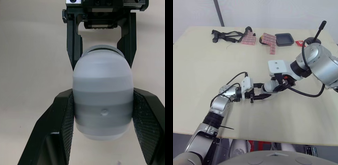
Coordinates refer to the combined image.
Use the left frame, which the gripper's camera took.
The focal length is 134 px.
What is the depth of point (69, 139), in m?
0.073
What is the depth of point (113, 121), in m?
0.083
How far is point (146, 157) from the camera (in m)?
0.070
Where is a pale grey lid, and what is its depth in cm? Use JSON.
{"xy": [102, 100], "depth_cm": 7.9}
